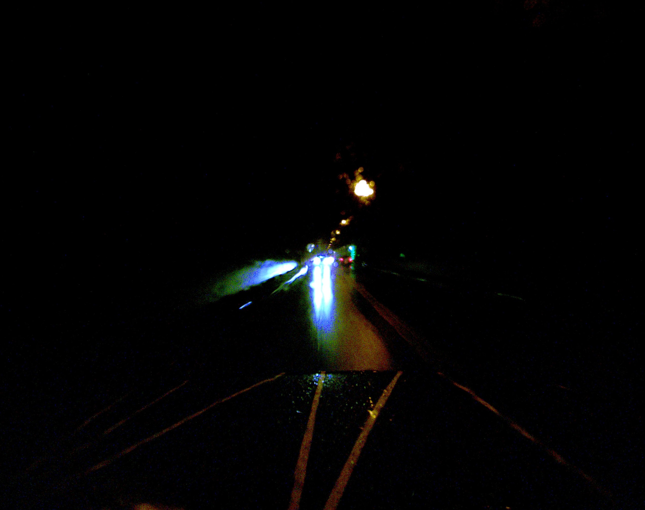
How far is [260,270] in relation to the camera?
12557 mm

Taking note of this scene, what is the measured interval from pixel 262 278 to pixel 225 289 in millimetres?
4581

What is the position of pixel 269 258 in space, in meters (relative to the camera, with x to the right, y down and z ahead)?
(-3.57, 0.09, 14.81)

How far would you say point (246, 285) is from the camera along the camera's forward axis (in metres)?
10.2

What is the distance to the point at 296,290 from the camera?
35.1ft

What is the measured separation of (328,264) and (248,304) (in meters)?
28.9

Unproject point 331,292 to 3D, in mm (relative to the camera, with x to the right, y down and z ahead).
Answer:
(359, 1570, 10146)

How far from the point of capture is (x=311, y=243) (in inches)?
2113

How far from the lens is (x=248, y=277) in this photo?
34.8 ft

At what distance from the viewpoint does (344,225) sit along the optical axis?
87.3 ft

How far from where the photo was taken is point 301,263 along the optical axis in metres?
34.9

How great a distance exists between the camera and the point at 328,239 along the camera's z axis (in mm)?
50928

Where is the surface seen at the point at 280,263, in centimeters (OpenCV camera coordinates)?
(-350, 49, 1818)

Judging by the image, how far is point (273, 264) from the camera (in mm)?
15753

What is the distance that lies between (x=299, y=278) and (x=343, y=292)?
7.01m

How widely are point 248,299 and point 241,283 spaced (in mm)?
1489

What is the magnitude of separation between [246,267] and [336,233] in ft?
87.2
